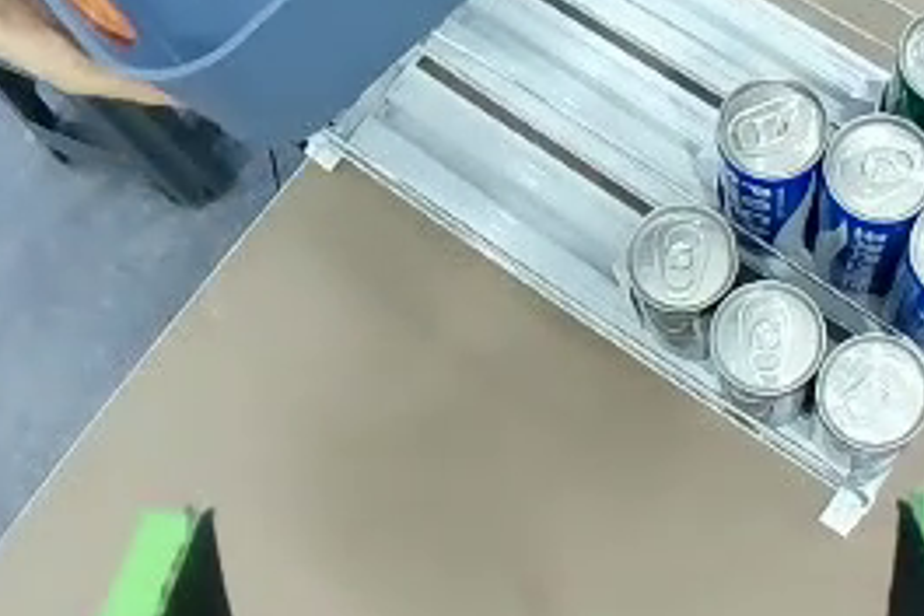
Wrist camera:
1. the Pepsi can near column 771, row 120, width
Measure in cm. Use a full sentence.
The Pepsi can near column 771, row 120 is roughly 4.4 cm across.
